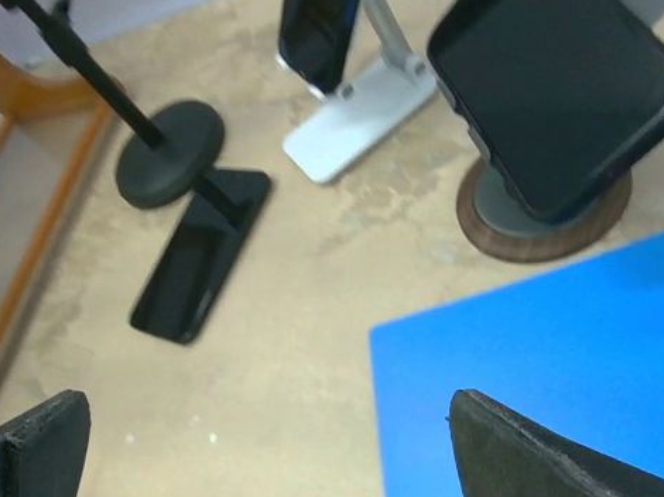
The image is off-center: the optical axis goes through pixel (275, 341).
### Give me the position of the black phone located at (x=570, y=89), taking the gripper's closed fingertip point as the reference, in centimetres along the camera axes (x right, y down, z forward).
(12.4, -11.9, 10.3)

